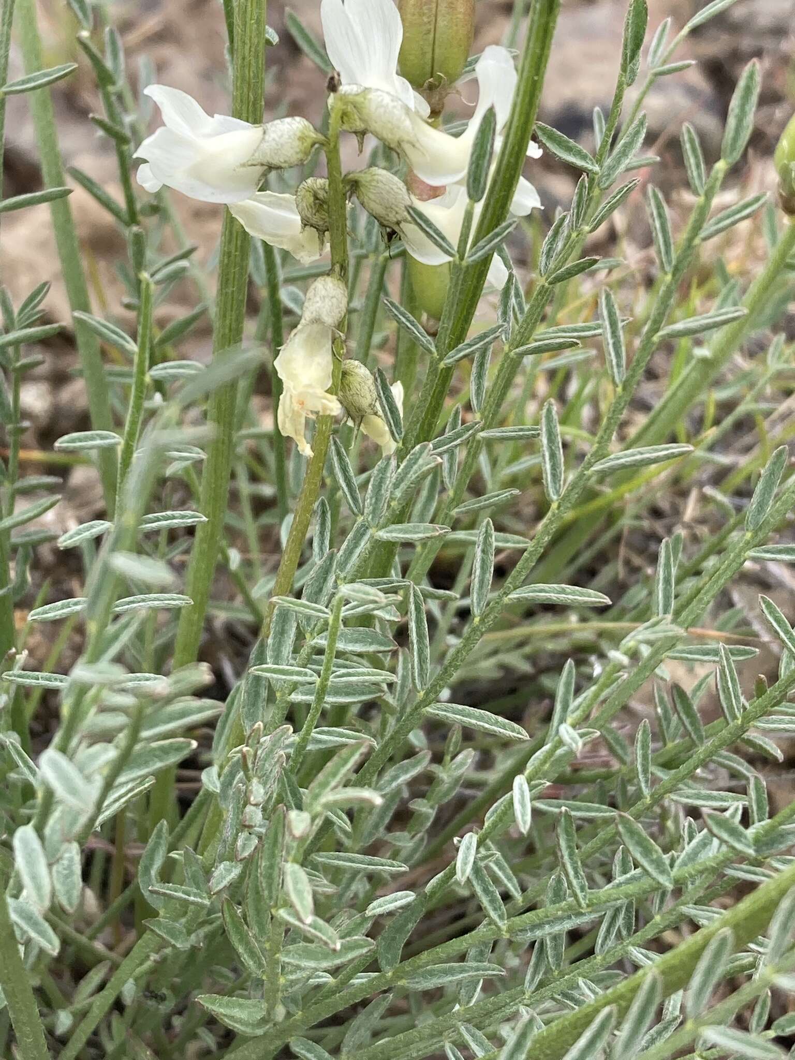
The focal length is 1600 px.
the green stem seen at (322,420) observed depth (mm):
188
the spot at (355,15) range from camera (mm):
184
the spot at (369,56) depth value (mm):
187
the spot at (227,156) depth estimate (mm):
184
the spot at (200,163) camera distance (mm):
184
